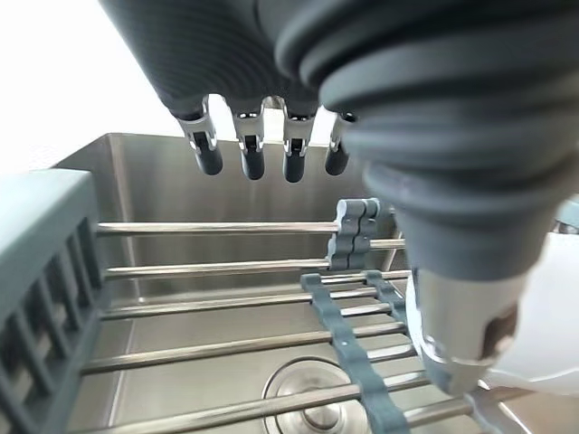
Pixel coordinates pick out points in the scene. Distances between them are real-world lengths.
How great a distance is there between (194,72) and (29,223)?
7.6cm

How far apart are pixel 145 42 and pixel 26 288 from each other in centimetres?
8.5

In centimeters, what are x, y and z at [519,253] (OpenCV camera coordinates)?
(4.5, 0.4, 5.6)

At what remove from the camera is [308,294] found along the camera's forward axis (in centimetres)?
20.7

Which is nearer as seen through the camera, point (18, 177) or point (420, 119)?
point (420, 119)

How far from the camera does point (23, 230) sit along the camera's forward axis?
0.09 meters

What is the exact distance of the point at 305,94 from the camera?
0.301 feet

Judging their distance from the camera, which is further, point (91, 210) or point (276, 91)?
point (91, 210)

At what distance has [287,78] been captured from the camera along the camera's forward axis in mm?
77

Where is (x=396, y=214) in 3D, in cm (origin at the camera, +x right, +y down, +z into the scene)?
(2.4, -0.4, 6.6)

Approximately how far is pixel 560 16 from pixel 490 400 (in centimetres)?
15.9

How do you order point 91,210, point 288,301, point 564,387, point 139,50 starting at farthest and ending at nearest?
point 288,301 > point 91,210 > point 564,387 > point 139,50

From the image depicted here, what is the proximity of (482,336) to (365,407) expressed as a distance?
0.09m

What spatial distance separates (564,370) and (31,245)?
0.19 m

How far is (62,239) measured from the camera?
11.4 centimetres

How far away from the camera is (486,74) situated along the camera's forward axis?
0.04 metres

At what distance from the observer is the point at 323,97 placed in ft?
0.20

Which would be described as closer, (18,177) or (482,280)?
(482,280)

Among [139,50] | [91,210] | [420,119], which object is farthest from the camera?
[91,210]

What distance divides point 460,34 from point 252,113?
110 mm

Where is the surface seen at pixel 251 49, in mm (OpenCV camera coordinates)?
(-11, -47, 72)

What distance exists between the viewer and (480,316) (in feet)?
0.22

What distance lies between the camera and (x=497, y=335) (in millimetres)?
71
